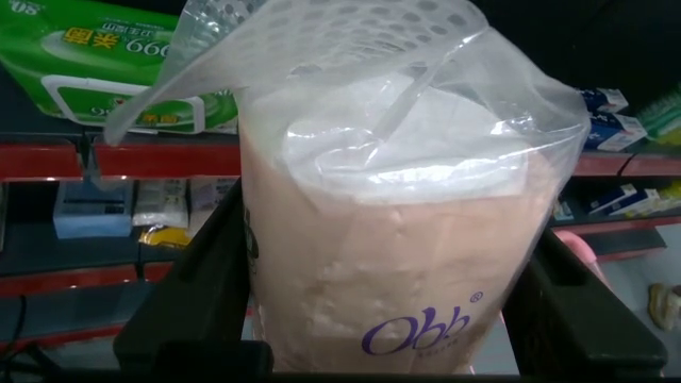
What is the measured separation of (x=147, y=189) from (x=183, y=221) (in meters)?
0.098

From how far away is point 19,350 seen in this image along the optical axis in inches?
34.17

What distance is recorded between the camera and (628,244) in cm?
169.6

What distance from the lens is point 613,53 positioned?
0.872 m

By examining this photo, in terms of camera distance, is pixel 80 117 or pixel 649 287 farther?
pixel 649 287

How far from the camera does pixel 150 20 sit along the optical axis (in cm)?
30.1

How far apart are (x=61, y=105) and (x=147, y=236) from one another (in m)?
0.455

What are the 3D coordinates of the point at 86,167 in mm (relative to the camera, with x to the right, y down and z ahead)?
(-251, -24, 356)

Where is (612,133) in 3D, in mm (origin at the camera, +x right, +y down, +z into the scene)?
(467, -98, 589)

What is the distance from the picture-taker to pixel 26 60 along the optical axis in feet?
0.860

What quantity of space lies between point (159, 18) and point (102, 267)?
1.805ft

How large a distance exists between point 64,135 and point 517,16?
32.02 inches

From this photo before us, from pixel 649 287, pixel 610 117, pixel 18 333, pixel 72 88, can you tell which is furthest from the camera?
pixel 649 287

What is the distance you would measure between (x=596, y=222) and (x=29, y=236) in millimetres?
1509

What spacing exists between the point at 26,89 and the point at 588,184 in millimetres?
1424

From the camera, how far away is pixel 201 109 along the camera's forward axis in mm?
319

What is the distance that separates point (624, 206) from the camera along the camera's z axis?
113.1 centimetres

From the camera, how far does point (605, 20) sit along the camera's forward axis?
80.4 centimetres

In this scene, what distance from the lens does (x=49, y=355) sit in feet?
3.008

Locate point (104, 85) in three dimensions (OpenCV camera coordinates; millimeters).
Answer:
(-184, -85, 282)

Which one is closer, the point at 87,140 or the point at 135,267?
the point at 87,140

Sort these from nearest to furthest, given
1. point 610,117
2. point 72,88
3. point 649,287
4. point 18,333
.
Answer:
point 72,88, point 610,117, point 18,333, point 649,287

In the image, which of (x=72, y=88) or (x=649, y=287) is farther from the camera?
(x=649, y=287)
